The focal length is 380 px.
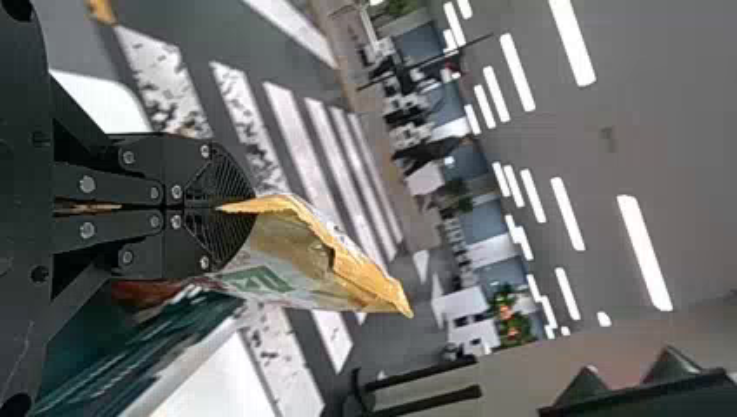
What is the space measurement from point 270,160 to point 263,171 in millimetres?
177

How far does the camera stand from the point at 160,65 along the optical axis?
192.6 cm

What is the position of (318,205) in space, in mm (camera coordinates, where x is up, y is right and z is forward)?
(8, -439, 3341)

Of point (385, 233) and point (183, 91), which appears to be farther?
point (385, 233)

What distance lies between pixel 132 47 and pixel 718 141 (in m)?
3.295

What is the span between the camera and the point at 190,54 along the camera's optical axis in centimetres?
222.8

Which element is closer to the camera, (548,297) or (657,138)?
(657,138)

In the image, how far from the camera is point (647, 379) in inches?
61.55

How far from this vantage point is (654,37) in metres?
2.507

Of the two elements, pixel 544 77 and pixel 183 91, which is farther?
pixel 544 77

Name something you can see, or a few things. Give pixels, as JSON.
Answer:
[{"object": "yellow bag", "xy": [305, 252]}]

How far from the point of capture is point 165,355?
331 mm

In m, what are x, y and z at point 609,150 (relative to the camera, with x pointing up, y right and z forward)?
(0.566, 2.403, 3.740)

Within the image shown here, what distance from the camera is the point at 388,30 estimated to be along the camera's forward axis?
14.030 meters

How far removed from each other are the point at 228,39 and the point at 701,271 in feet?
13.237

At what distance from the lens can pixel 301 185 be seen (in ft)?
10.307

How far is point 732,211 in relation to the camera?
2346mm

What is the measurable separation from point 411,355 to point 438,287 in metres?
4.170
